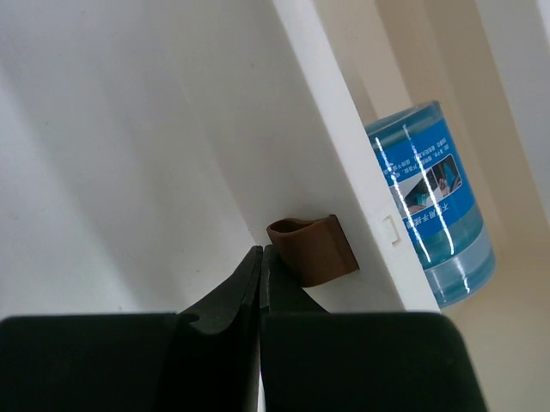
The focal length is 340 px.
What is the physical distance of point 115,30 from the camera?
28.4 centimetres

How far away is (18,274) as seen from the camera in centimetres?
23.1

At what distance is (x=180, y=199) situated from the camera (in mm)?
299

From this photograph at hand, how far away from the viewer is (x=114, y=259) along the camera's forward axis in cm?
26.5

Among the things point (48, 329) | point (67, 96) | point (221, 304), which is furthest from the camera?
point (67, 96)

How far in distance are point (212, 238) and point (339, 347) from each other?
11.35 inches

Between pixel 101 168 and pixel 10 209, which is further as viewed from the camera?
pixel 101 168

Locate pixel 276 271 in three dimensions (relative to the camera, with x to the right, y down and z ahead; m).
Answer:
(0.000, 0.020, 0.109)

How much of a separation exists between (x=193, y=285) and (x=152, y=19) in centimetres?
24.1

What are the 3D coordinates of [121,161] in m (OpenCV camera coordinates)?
(-0.126, -0.038, 0.276)

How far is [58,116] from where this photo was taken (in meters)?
0.255

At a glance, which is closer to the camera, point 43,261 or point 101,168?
point 43,261

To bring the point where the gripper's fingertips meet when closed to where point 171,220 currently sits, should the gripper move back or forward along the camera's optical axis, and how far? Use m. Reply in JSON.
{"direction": "forward", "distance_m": 0.144}

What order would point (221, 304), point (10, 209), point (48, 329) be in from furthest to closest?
point (10, 209)
point (221, 304)
point (48, 329)

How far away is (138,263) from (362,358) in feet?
0.897

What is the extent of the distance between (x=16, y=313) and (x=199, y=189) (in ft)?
0.530

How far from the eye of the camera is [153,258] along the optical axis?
281mm

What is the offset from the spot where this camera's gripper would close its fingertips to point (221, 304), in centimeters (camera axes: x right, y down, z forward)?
(-0.8, 0.4, -6.5)

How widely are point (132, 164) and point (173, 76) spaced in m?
0.091

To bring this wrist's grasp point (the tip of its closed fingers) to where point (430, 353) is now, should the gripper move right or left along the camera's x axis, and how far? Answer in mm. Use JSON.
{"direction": "right", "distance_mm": 19}

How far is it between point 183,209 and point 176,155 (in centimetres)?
4.8

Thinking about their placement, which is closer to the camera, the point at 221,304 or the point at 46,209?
the point at 221,304

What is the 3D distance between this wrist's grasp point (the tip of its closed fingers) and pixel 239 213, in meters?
0.183

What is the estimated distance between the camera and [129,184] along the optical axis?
0.277 metres

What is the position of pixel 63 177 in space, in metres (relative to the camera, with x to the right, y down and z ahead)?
(-0.160, -0.023, 0.252)

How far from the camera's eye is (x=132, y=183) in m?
0.279

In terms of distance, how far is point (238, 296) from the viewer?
3.51 inches
